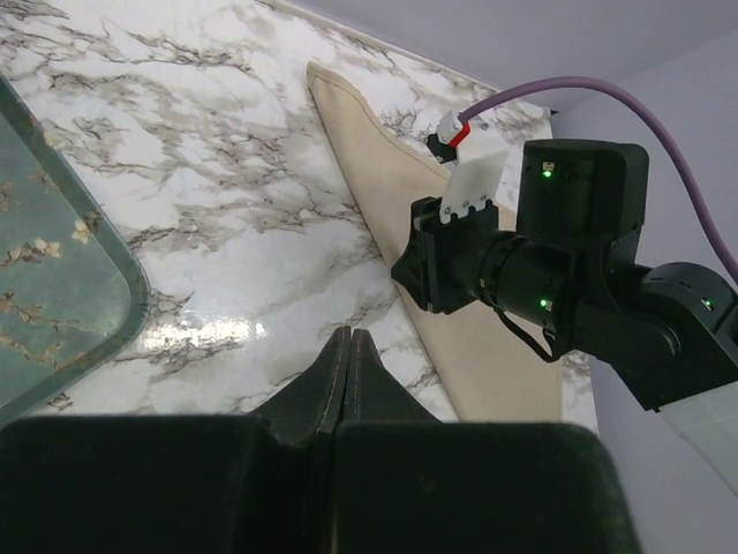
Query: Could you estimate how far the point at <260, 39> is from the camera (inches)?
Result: I'd estimate 16.9 inches.
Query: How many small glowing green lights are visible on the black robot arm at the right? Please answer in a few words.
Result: Three lights
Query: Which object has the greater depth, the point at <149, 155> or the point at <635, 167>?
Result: Farther: the point at <149, 155>
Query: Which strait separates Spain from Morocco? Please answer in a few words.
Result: The Strait of Gibraltar
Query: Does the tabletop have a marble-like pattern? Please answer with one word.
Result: Yes
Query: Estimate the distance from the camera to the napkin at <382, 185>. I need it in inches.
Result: Maybe 19.3 inches.
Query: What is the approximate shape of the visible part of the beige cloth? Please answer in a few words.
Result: Roughly triangular
